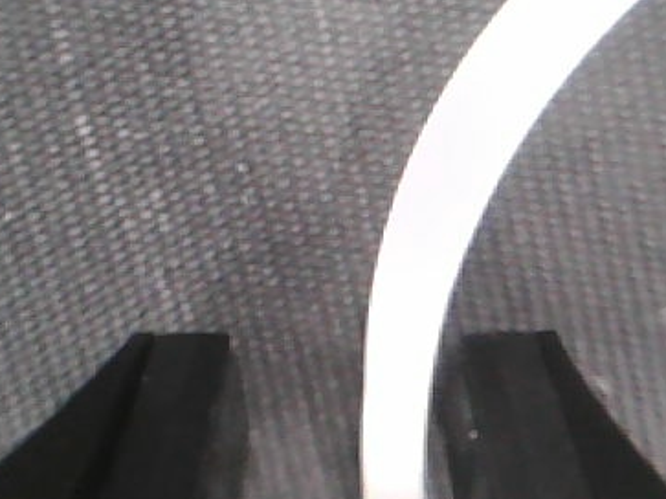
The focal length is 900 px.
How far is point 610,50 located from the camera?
0.114 m

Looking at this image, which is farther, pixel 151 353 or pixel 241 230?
pixel 241 230

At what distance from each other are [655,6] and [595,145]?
19 mm

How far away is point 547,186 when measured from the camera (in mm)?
119

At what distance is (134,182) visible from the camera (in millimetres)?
122

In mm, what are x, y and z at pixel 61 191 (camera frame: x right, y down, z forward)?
(-36, -8, 123)

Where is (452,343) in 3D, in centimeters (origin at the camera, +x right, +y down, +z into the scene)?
(1.6, 1.2, 12.4)

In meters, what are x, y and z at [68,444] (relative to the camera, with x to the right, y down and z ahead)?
(-0.024, 0.018, 0.086)

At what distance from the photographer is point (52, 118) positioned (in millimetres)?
120

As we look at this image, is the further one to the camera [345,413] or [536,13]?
[345,413]

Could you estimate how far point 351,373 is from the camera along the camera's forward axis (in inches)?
5.01

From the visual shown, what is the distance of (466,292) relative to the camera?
0.124 m

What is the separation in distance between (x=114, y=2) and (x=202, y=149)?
22mm

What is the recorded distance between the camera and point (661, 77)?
11.5cm

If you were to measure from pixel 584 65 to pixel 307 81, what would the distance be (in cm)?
3.6

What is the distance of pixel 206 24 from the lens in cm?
11.6

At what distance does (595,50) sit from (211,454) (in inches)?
2.66

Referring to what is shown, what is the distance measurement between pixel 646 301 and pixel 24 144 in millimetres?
85

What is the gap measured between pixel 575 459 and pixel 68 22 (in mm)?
80

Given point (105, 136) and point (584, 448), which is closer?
point (584, 448)

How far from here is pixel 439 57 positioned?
0.116 m
